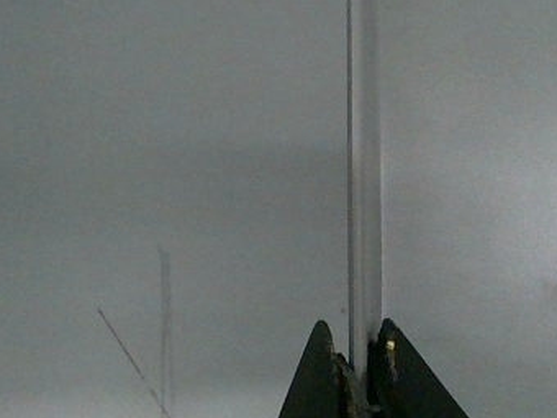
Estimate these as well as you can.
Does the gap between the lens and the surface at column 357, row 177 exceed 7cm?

yep

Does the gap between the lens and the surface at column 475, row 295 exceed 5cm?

yep

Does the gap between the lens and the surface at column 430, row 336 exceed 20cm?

nope

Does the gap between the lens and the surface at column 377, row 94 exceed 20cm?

nope

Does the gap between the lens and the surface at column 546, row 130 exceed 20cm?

nope

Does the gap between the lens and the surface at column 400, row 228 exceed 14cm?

nope

